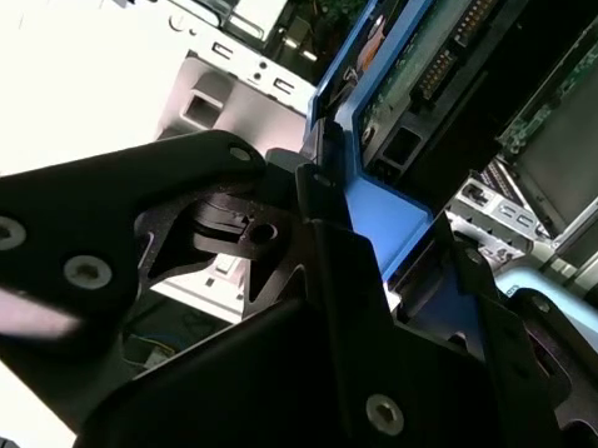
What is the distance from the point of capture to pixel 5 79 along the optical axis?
1.519 ft

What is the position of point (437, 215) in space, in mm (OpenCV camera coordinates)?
(40, -2, 140)

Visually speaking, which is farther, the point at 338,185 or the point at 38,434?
the point at 338,185

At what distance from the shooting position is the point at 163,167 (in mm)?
95

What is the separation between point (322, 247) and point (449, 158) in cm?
6.0

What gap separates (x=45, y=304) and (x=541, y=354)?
0.331ft

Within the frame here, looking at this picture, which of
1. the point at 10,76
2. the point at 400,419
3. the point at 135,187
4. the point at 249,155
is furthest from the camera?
the point at 10,76

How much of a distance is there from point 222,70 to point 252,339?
40.2cm

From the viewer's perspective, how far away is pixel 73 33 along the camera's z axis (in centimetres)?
43.5

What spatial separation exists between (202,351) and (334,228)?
0.121 ft

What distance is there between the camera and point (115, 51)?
44.2 centimetres

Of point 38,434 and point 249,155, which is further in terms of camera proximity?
point 249,155

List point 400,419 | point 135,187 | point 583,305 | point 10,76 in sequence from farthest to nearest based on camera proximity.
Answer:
point 583,305, point 10,76, point 135,187, point 400,419

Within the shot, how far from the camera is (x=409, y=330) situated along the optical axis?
9.1cm

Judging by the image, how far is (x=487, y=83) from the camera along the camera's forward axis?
12.1cm

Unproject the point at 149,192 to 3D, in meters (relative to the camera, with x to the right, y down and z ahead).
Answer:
(-0.026, -0.006, 0.088)

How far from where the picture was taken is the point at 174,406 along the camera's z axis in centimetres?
6.4

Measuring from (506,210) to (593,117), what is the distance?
14.4 cm

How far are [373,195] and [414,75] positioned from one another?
0.117 feet

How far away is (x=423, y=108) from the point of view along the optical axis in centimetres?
13.0

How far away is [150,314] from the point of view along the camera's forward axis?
172.2cm

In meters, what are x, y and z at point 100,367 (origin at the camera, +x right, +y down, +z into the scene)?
(-0.027, 0.020, 0.071)

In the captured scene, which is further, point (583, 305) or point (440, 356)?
point (583, 305)
